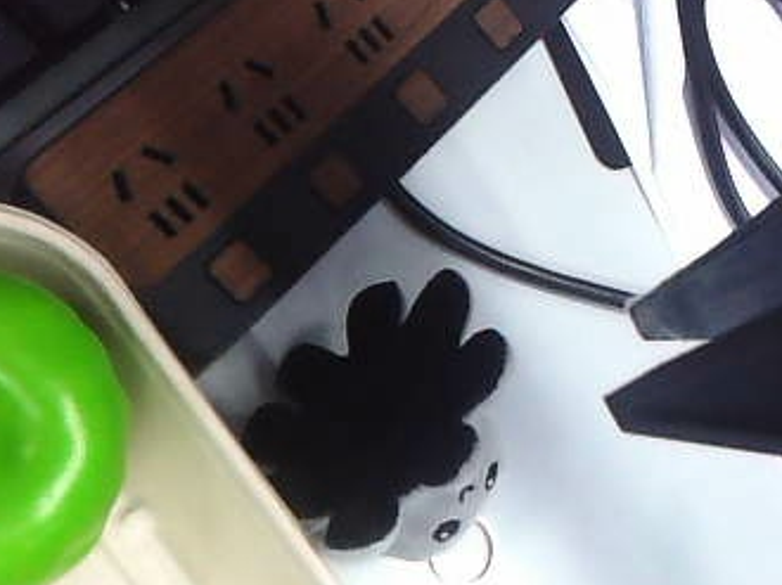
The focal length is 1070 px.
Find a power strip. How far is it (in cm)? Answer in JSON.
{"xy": [257, 140], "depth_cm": 30.7}
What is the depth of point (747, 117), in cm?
46.2
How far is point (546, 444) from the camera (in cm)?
38.1
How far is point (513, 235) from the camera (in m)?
0.389
